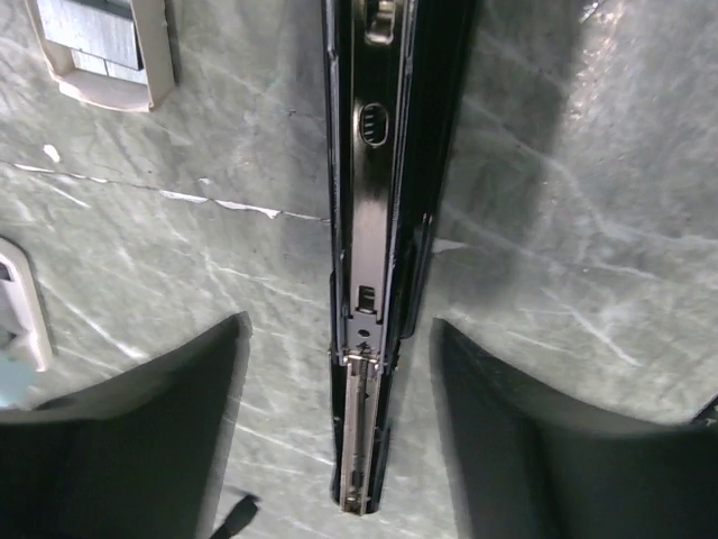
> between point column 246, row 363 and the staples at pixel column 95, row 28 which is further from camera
For point column 246, row 363 versus the staples at pixel column 95, row 28, the deeper object is point column 246, row 363.
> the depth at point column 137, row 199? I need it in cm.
The camera is separated from point column 137, row 199 by 16.5 centimetres.
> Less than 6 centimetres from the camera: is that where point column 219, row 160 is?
No.
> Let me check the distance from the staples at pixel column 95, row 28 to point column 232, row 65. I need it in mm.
Going straight from the staples at pixel column 95, row 28 to point column 232, row 65 covers 35 millimetres.
